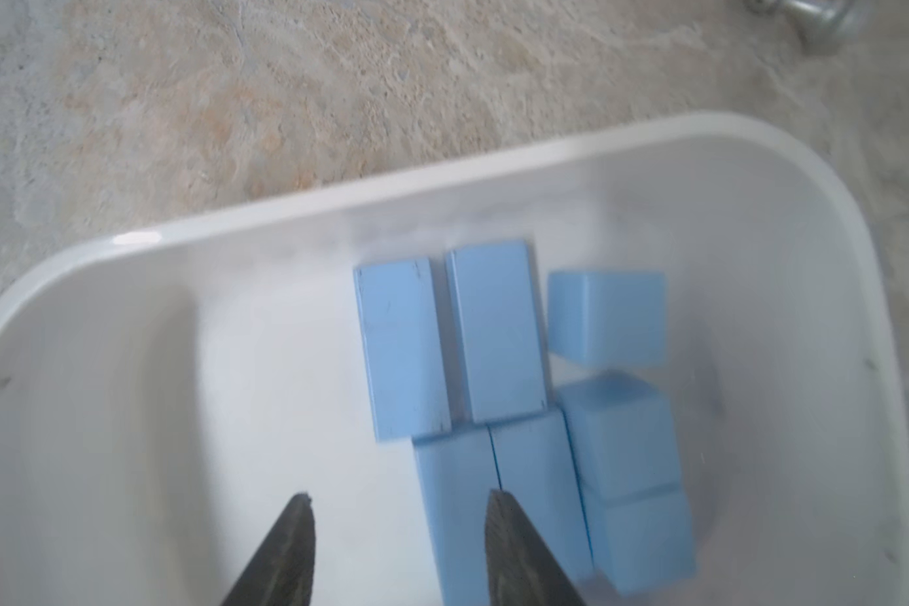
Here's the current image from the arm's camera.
Input: Imagine arms parked at each side of the frame. Which arm, left or right, would need to stretch less to reach the white tray seen at column 158, row 389?
a. right
b. left
Output: b
Input: After rotating the picture half a turn, is the blue cube seen at column 608, row 307 on the right or left of the blue block seen at column 394, row 285?
a. left
b. right
Output: a
Input: To get the blue block seen at column 394, row 285 sliding away from the blue cube seen at column 608, row 307, which side of it do I hit, left or right, camera view?
a. right
b. left
Output: a
